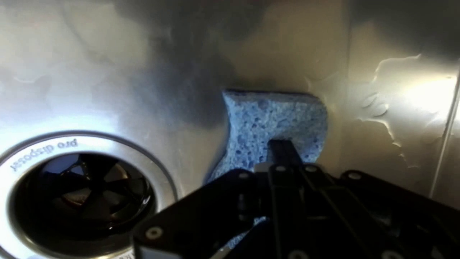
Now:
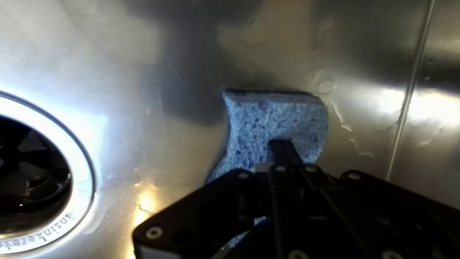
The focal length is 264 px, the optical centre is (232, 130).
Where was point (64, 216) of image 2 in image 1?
hidden
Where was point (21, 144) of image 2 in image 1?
[107, 175]
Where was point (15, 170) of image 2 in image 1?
[100, 198]
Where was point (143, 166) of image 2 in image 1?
hidden
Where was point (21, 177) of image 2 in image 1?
[104, 204]
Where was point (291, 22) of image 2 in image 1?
[352, 55]
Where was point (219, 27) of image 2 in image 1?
[291, 65]
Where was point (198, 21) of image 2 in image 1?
[274, 62]
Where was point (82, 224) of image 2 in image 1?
hidden
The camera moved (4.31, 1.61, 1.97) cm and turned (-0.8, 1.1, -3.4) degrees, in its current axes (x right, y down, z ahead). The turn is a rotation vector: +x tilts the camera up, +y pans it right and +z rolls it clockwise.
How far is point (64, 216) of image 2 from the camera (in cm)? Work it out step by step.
Same point in image 1: hidden, so can't triangulate
Estimated depth ~ 17.8 cm
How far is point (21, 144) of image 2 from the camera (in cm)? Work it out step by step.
Same point in image 1: (107, 175)
Lens distortion: small
With the camera's turn undone = (107, 175) rotated by (0.8, -1.1, 3.4) degrees = (99, 164)
Shift in x = 99 - 21 = 78 px
Pixels from centre = 99 - 232 = -133 px
Depth = (focal length * move right - pixels from centre * move ahead) / shift = (264 * 4.31 - (-133) * 1.97) / 78 = (1137.84 - (-262.01)) / 78 = 1399.85 / 78 = 17.9 cm
